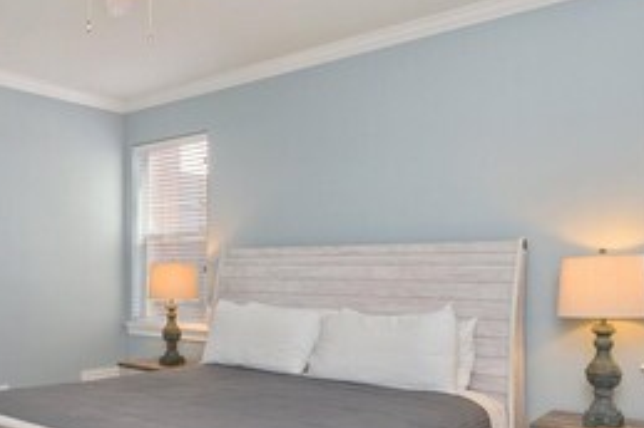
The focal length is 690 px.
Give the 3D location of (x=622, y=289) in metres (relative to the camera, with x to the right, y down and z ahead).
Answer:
(1.22, 0.33, 3.08)

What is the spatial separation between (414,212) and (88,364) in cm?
283

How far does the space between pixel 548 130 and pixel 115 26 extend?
2.41 metres

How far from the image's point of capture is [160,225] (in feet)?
17.7

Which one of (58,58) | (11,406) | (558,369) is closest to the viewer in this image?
(11,406)

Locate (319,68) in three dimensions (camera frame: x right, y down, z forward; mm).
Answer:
(-53, -907, 4519)

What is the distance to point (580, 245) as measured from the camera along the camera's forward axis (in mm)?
3544

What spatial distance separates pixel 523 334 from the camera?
3622mm

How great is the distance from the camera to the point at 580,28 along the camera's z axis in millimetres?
3643

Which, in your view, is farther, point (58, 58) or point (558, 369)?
point (58, 58)

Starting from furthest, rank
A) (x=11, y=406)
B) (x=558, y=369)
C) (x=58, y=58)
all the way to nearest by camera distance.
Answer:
1. (x=58, y=58)
2. (x=558, y=369)
3. (x=11, y=406)

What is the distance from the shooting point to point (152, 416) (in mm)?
2568

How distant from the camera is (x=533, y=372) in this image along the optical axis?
3.59 meters

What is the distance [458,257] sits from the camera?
148 inches

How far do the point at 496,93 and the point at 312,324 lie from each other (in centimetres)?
157

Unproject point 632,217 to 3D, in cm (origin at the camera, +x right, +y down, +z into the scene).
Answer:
(139, 4, 342)

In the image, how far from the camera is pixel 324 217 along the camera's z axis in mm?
4430

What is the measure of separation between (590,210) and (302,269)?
1.62 metres

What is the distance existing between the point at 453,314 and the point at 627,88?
1.31 metres

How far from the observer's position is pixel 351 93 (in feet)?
14.3

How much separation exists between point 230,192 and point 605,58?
8.04 ft

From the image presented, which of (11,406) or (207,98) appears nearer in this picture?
(11,406)

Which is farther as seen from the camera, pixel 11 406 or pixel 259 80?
pixel 259 80
